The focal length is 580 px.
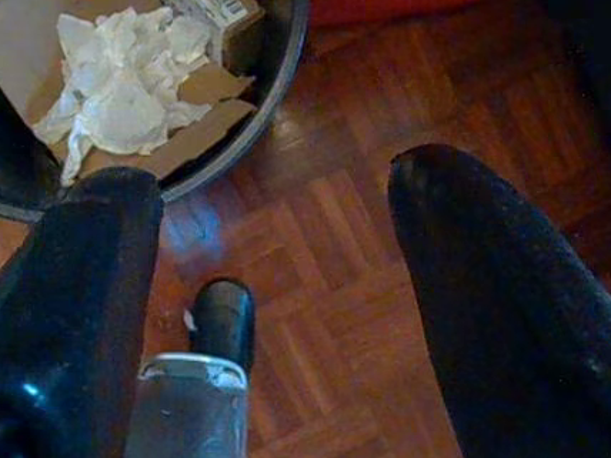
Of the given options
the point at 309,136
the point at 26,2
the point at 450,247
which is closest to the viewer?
the point at 450,247

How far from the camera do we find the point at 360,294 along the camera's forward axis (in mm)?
666

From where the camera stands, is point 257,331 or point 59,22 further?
point 257,331

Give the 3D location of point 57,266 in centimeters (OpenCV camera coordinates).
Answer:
(-2.8, 0.4, 6.3)

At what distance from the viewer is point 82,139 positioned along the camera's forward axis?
1.447 ft

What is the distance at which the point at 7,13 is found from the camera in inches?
17.06

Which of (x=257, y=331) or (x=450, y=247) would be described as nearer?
(x=450, y=247)

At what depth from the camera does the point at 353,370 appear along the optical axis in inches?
26.41

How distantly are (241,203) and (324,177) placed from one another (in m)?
0.098

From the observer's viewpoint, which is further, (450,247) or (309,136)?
(309,136)

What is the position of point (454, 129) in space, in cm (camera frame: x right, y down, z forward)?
(17.1, -11.6, 67.1)

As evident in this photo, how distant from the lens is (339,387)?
671mm

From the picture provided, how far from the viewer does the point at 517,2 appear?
66.9 centimetres

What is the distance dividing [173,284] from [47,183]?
9.29 inches

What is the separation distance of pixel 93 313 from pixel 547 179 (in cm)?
70.2

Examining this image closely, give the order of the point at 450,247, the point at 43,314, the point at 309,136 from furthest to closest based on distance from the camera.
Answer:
the point at 309,136 > the point at 450,247 > the point at 43,314

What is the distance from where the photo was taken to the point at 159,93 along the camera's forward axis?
18.87 inches

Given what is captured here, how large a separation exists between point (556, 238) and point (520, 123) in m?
0.660

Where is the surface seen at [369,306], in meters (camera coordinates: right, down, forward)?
(0.072, 0.088, 0.668)

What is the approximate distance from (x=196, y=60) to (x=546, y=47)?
0.425m

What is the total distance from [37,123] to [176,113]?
0.118 meters

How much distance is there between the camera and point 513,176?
68.1 centimetres

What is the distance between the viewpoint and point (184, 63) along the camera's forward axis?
1.597 ft
